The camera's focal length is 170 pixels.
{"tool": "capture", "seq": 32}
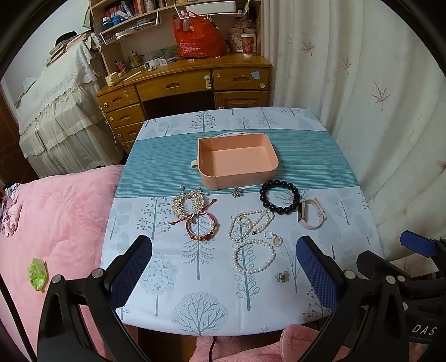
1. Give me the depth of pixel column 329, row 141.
45.3 centimetres
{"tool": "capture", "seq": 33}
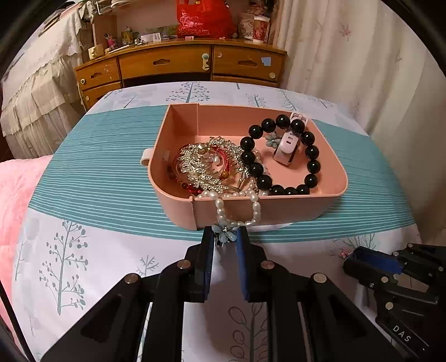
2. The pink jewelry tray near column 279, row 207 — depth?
12.1 centimetres
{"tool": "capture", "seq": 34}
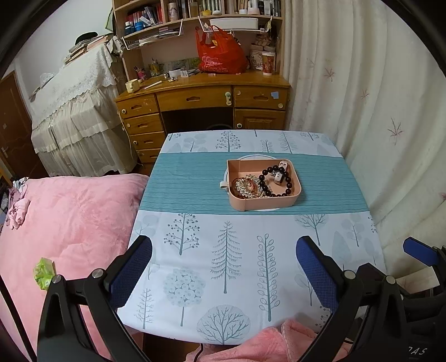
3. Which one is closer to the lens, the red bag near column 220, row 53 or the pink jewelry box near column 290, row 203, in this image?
The pink jewelry box
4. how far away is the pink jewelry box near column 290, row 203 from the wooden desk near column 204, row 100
85.1 centimetres
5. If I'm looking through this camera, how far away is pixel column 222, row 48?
77.5 centimetres
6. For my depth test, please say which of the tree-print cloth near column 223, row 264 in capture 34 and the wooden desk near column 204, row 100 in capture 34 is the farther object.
The wooden desk
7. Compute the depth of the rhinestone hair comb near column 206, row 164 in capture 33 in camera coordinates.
15.9 centimetres
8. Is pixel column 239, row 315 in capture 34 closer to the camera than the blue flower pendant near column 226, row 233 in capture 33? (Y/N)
N
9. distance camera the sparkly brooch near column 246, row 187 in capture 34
42.4 centimetres
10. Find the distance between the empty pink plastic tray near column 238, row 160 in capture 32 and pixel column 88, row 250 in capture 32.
59.0 centimetres
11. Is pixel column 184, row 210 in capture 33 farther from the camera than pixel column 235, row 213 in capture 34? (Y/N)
N
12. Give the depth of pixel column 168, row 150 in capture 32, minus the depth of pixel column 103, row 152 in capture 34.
-68.6 centimetres
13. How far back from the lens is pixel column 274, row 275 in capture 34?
30.2 centimetres
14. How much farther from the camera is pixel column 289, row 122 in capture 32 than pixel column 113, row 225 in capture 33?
37.7 centimetres
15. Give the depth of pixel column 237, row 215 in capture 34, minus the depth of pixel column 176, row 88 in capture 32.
-48.9 centimetres
